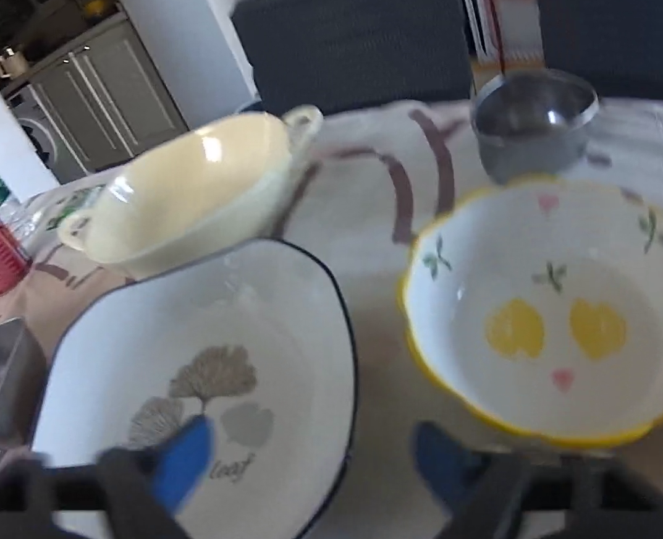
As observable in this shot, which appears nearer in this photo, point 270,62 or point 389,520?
point 389,520

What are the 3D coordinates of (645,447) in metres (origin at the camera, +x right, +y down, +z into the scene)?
(0.141, 0.074, 0.158)

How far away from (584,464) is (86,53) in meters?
2.705

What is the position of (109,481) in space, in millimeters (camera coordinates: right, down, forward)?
(-40, 37, 69)

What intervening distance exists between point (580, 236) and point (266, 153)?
0.238 metres

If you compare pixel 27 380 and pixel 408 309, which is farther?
pixel 27 380

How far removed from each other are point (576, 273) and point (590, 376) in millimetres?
62

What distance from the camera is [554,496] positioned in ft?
0.226

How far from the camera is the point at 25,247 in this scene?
500 millimetres

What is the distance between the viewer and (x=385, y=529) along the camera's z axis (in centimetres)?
17.1

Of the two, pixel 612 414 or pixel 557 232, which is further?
pixel 557 232

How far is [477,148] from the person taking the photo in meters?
0.344

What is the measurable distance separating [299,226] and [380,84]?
1.819 feet

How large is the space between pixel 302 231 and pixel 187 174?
0.454 feet

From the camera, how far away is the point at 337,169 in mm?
378

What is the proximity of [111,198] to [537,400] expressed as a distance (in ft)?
1.197

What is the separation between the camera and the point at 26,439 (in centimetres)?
26.1

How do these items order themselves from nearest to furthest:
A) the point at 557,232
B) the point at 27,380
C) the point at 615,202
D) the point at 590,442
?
1. the point at 590,442
2. the point at 615,202
3. the point at 557,232
4. the point at 27,380

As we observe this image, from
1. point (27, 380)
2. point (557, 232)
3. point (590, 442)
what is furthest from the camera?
point (27, 380)

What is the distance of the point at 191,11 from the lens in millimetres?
1797

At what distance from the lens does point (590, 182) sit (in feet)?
0.740

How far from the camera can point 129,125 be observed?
7.906ft

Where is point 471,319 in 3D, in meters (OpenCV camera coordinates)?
(0.072, 0.025, 0.227)
